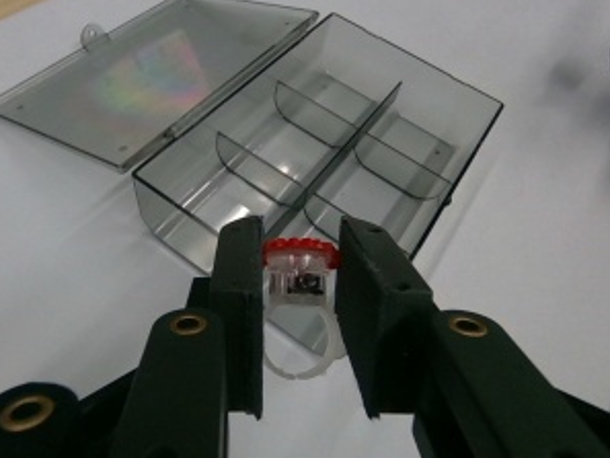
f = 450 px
How much distance separates the camera from the box at (309,155)? [centimeters] Roughly is fine. Just the number.
28
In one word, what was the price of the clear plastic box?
Unknown
How far are pixel (105,362) and the box at (309,155) from each other? [centimeters] Roughly is fine. Just the number.
16
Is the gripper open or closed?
Partly open, holding a small ring-like item
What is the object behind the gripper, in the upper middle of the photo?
It is an open, see-through plastic box with dividers inside.
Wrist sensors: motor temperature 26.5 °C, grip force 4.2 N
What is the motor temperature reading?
The motor temperature is 26.5 °C.
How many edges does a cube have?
A cube has 12 edges.
